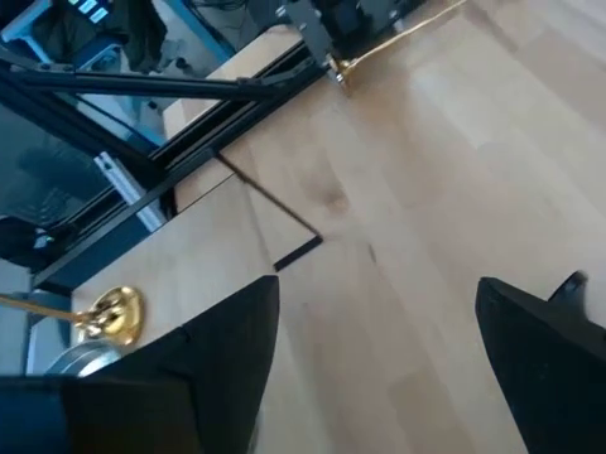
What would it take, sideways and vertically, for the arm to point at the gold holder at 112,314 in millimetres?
199 mm to the left, 129 mm down
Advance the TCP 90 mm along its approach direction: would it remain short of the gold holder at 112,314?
yes
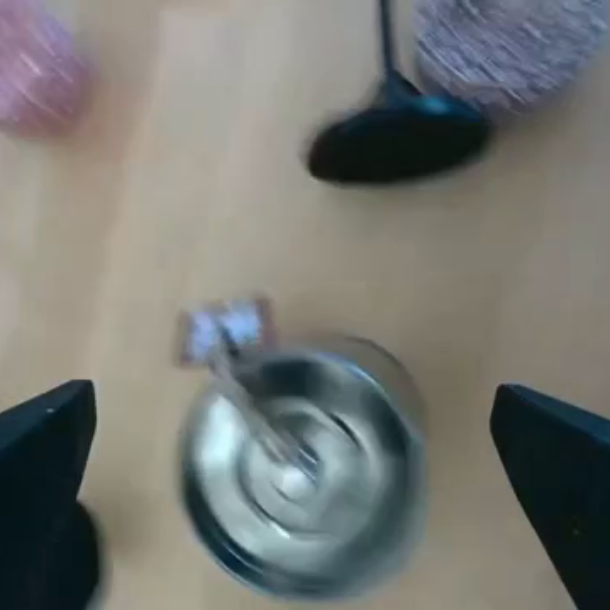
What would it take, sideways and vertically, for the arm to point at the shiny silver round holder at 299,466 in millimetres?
7 mm to the right, 44 mm down
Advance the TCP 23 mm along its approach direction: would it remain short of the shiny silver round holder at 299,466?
yes
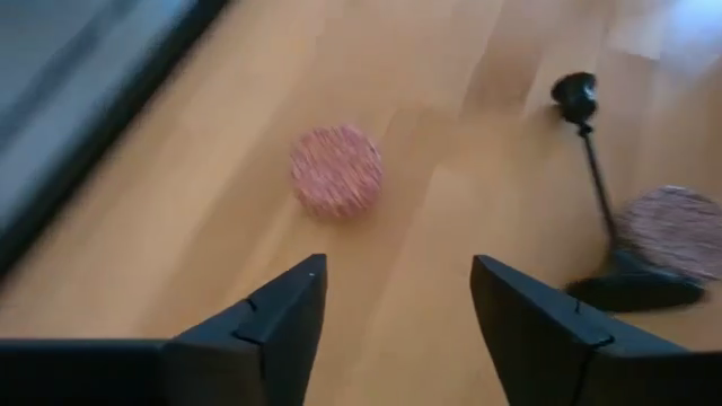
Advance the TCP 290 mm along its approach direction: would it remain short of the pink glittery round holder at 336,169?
no
